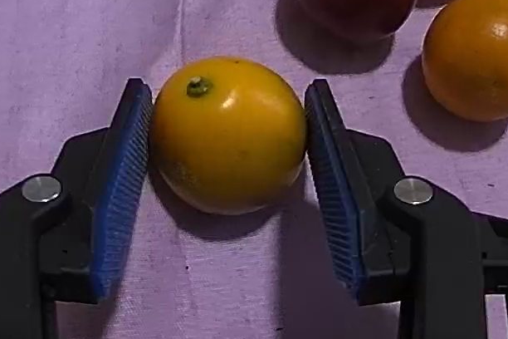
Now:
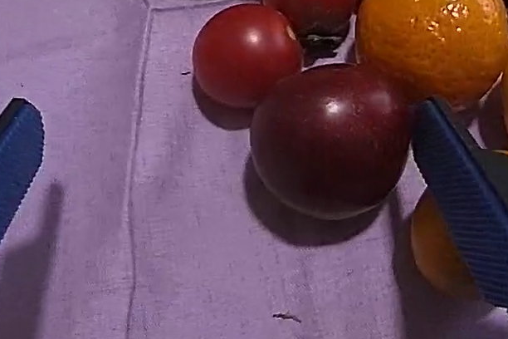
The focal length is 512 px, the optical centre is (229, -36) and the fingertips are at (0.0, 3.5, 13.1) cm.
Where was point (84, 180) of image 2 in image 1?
[136, 14]
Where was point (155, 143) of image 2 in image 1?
out of view
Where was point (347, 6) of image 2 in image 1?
out of view
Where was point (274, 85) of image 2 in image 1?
out of view
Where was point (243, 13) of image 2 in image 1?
out of view
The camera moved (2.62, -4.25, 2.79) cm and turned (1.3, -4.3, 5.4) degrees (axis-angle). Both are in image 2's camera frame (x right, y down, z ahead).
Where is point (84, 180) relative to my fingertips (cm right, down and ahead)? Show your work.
Same point in image 1: (136, 14)
Lens distortion: too large to triangulate
Depth: about 13.8 cm
Right of the camera: about -4.3 cm
Down from the camera: about 6.4 cm
Offset = (right, down, depth) - fingertips = (-4.3, 6.4, 13.8) - (0.0, 3.5, 13.1) = (-4.3, 2.9, 0.7) cm
Between the fingers? no
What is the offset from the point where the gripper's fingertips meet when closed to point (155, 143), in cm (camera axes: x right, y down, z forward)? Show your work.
Same point in image 1: out of view, so can't triangulate
Depth: about 14.6 cm
Right of the camera: about -2.2 cm
Down from the camera: about 5.4 cm
Offset = (right, down, depth) - fingertips = (-2.2, 5.4, 14.6) - (0.0, 3.5, 13.1) = (-2.2, 1.9, 1.5) cm
Between the fingers? no
